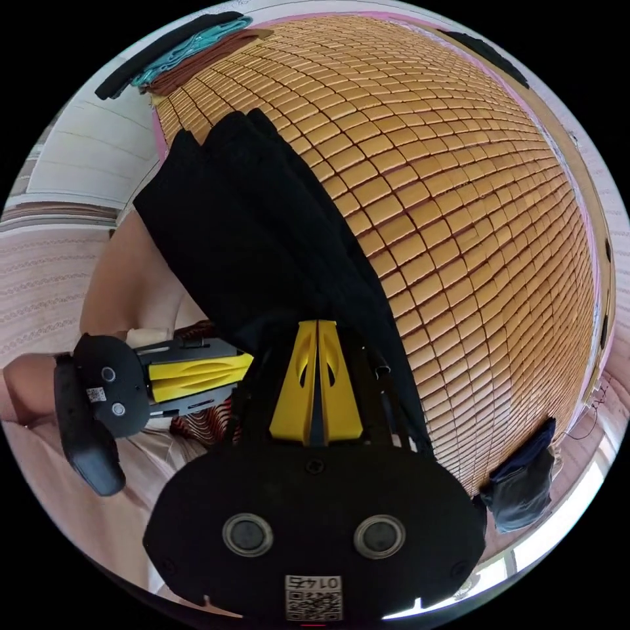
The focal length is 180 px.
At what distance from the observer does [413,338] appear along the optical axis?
202mm

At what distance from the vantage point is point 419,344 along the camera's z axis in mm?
202

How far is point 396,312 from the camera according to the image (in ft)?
0.659

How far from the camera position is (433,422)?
0.739 feet

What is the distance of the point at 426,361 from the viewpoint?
20.6cm

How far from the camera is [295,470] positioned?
0.042 metres

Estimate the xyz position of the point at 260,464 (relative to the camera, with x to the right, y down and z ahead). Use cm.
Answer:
(-1.6, 4.2, 4.4)

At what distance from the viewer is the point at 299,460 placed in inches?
1.77

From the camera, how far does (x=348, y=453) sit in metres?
0.046

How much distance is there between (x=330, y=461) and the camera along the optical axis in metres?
0.044
